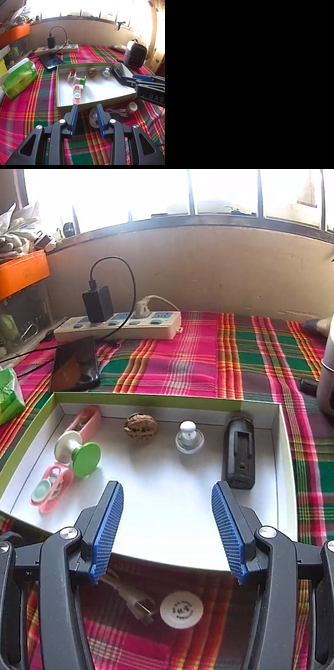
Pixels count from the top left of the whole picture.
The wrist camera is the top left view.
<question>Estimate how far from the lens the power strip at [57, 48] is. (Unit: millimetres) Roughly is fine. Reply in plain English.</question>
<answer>The power strip at [57, 48] has a depth from the camera of 364 mm.</answer>
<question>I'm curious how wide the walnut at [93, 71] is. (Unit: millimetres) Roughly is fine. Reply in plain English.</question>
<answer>Side to side, the width of the walnut at [93, 71] is about 29 mm.</answer>
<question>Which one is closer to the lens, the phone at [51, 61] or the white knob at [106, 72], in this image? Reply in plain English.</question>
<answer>The nearer to the camera, of the phone at [51, 61] and the white knob at [106, 72], is the white knob.</answer>
